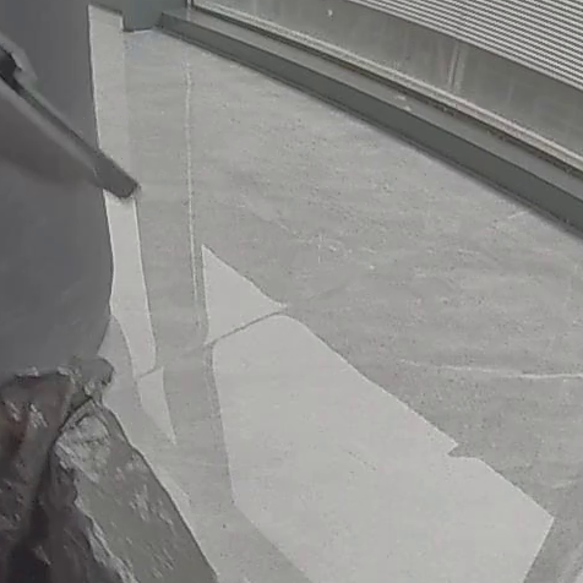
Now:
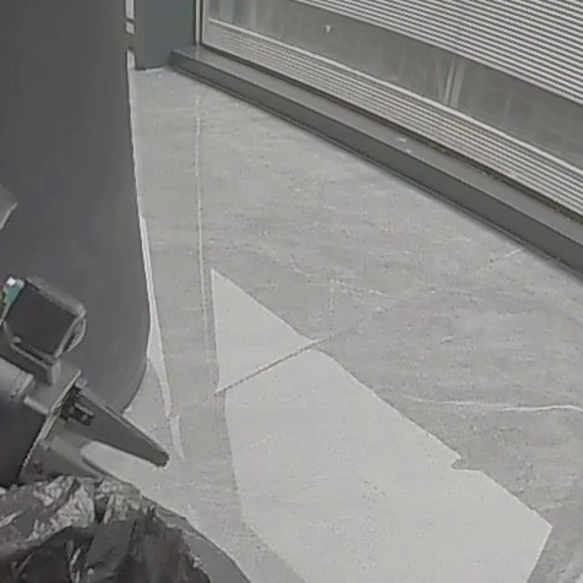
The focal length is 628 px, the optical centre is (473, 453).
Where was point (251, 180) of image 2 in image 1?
[238, 137]
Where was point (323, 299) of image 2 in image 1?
[311, 256]
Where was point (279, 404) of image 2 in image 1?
[256, 366]
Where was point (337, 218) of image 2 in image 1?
[329, 176]
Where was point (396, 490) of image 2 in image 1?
[385, 463]
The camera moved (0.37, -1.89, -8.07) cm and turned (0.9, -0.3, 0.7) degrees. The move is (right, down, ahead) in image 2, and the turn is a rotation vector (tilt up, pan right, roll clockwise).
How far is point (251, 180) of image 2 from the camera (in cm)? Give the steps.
Same point in image 1: (238, 137)
Lens distortion: too large to triangulate
Estimated depth ≈ 102.9 cm
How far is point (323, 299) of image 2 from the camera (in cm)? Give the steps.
Same point in image 1: (311, 256)
Lens distortion: too large to triangulate
Estimated depth ≈ 82.3 cm
